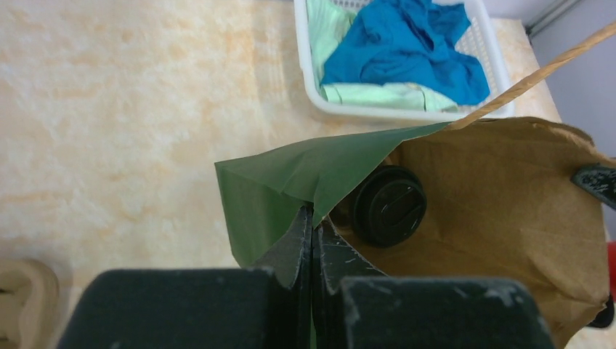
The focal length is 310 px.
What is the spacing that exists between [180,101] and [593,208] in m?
0.477

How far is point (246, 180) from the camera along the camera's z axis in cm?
20.0

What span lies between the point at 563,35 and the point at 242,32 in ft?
2.433

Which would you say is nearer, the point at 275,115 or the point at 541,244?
the point at 541,244

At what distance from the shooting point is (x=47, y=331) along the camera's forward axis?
11.88 inches

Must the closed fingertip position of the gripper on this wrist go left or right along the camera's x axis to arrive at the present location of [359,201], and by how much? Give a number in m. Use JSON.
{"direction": "right", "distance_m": 0.047}

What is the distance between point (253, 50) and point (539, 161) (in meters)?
0.445

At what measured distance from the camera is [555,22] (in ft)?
2.444

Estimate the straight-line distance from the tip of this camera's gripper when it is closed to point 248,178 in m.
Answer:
0.066

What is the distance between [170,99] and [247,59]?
0.140 meters

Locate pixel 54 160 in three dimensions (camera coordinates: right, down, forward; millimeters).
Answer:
(-329, -18, 394)

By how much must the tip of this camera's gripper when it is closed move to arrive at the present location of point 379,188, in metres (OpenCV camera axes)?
(0.064, -0.006, 0.153)

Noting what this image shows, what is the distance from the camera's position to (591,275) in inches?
8.42

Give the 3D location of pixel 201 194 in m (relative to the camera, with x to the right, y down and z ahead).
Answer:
(-0.154, 0.027, 0.432)

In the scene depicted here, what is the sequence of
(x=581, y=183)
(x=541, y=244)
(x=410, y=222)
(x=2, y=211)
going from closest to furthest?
(x=581, y=183) → (x=541, y=244) → (x=410, y=222) → (x=2, y=211)

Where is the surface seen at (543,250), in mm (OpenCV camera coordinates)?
(178, 58, 240)

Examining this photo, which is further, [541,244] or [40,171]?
[40,171]

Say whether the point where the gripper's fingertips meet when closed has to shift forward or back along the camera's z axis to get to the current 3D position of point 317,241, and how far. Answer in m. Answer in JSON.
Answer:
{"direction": "back", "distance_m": 0.048}

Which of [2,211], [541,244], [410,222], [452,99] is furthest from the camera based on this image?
[452,99]

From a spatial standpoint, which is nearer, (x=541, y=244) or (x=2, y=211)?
(x=541, y=244)

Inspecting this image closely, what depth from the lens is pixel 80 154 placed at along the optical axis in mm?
404

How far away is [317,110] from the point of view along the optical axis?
0.482 metres

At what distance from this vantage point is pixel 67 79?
0.427 m

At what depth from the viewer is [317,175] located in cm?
14.9

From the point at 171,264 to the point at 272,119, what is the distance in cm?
25.1

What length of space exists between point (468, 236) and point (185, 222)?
1.110 ft

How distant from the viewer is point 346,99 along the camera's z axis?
1.350 feet
